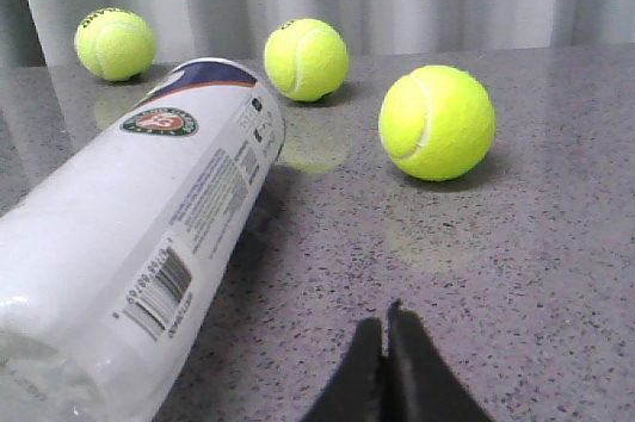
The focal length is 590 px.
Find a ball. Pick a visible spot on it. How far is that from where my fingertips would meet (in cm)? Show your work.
Where the fingertips would meet: pixel (393, 359), depth: about 11.7 cm
Ball: pixel (436, 116), depth: about 31.4 cm
Ahead = object depth - fingertip depth = 31.4 - 11.7 = 19.7 cm
Right of the fingertips: about 2.8 cm
Down from the fingertips: about -7.6 cm
Straight-line distance = sqrt(ahead^2 + right^2 + down^2) = sqrt(19.7^2 + 2.8^2 + (-7.6)^2) = 21.3 cm
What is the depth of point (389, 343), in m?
0.100
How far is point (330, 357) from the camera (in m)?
0.220
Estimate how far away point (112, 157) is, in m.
0.212
